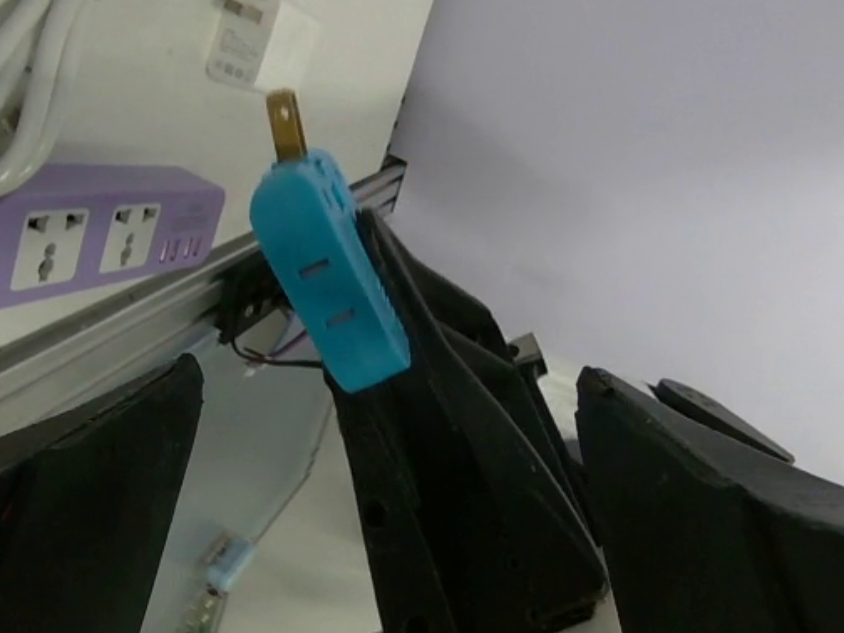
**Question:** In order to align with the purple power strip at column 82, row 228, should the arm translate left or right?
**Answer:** That's left.

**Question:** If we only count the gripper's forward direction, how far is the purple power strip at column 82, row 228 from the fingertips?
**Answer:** 0.118 m along the approach axis.

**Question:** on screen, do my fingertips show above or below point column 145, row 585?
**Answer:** In the photo, the fingertips are above point column 145, row 585.

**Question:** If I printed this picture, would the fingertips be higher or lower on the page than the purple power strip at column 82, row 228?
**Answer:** The fingertips are lower in the picture.

